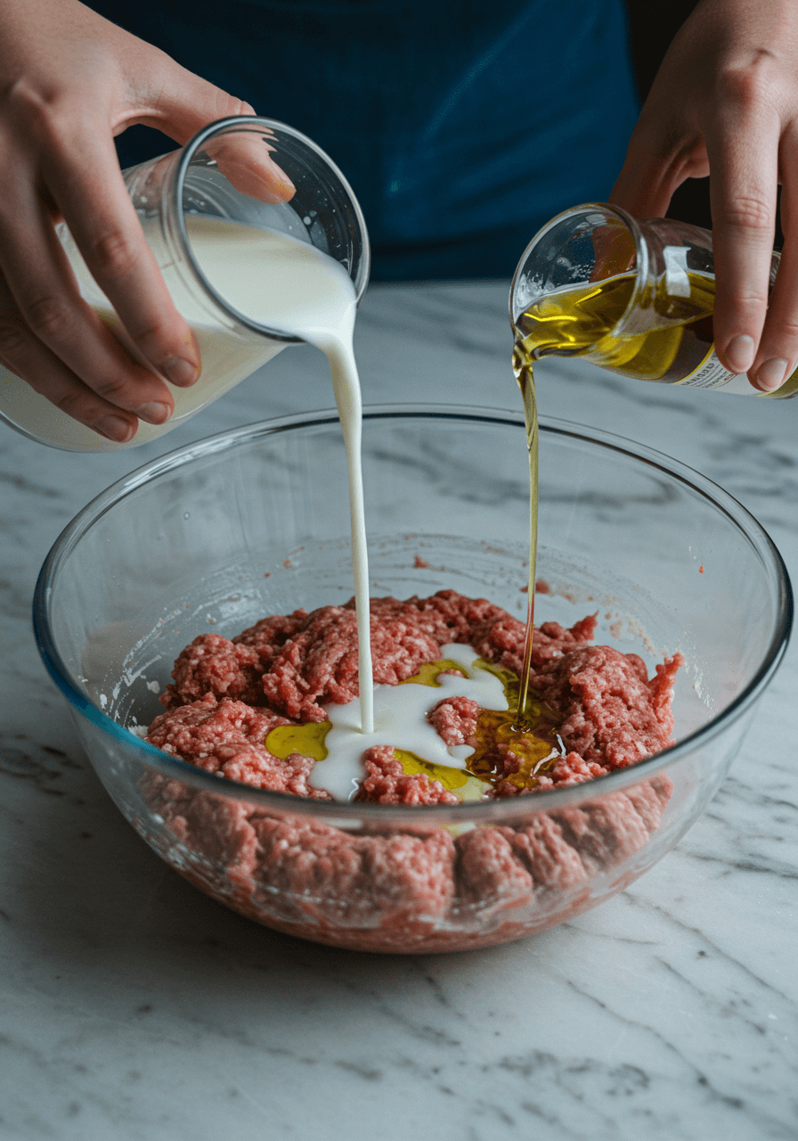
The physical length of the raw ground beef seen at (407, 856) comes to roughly 17.5 centimeters.
